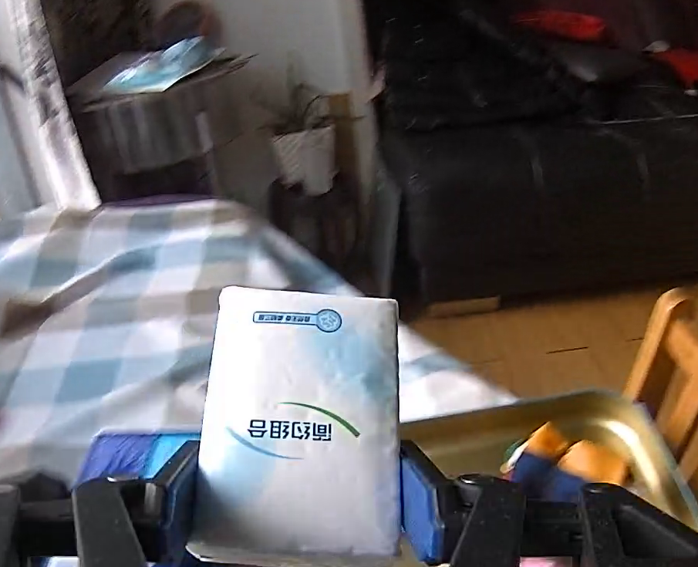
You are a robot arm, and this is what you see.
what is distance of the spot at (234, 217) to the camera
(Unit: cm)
82.1 centimetres
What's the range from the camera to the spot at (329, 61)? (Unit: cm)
124.5 centimetres
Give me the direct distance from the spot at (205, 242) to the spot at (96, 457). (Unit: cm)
42.8 centimetres
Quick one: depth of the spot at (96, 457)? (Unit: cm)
35.2 centimetres
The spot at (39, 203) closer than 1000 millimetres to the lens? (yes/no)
No
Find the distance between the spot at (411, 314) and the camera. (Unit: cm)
123.4 centimetres
